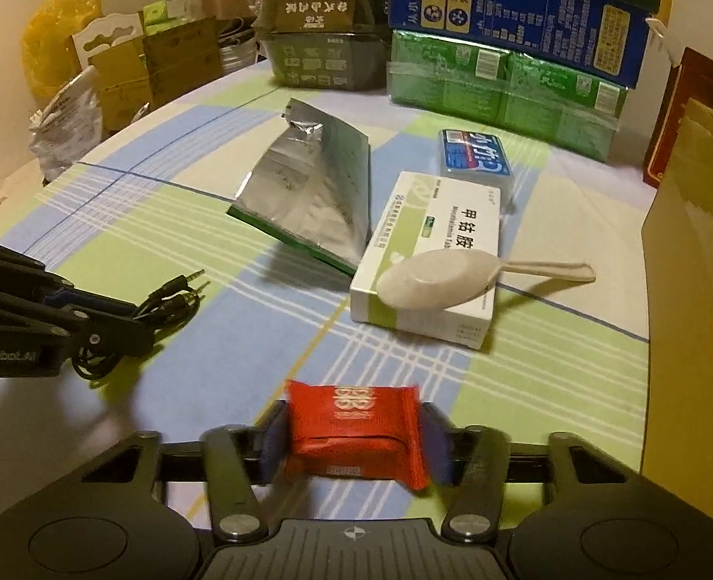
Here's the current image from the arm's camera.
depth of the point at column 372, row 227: 26.5 cm
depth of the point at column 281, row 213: 21.1 cm
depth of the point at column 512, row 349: 19.4 cm
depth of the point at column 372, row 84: 47.1 cm
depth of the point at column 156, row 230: 27.1 cm
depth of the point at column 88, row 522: 4.6 cm
